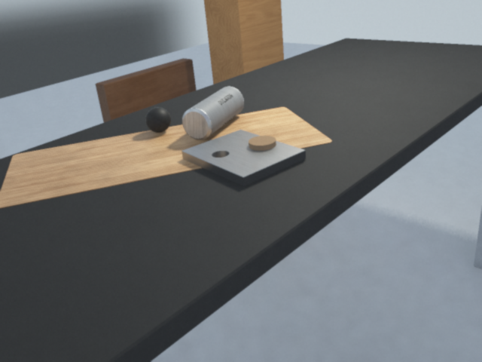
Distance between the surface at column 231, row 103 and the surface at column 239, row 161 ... 20 centimeters
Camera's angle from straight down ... 65°
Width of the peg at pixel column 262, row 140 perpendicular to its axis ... 4 centimeters
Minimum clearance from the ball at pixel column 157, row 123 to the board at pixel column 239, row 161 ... 11 centimeters
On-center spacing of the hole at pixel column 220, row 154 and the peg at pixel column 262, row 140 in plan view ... 6 centimeters
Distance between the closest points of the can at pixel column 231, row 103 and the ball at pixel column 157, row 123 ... 4 centimeters
